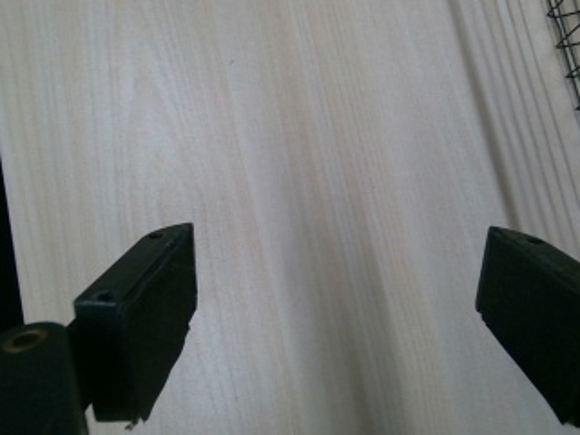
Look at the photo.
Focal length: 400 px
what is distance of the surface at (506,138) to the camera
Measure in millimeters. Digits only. 158
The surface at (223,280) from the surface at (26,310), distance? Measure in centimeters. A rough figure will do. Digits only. 9
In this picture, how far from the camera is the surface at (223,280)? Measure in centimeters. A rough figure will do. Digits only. 16
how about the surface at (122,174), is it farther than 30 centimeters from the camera No
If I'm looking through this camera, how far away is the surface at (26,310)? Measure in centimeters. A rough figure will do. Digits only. 17
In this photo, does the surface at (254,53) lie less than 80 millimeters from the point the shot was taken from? No
